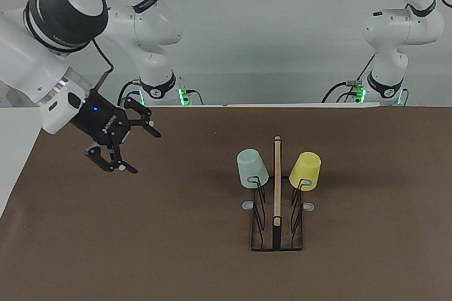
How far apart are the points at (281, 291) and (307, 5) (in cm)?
127.1
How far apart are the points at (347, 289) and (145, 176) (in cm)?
64.9
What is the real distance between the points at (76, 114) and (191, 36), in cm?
123.2
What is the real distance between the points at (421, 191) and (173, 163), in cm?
73.3
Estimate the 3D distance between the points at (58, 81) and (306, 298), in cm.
68.0
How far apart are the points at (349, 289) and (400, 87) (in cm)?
77.6
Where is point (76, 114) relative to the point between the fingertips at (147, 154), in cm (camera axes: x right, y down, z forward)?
-5.6, -5.3, -17.5
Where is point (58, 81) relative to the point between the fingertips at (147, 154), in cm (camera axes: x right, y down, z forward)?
-9.3, -11.1, -16.4
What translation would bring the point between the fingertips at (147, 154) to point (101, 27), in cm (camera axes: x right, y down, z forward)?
-2.0, -20.2, -16.4
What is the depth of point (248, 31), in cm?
169.7
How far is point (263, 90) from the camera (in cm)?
199.4
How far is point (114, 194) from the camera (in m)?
1.03
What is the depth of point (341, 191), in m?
1.05
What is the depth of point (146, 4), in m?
1.04
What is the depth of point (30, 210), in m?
0.99
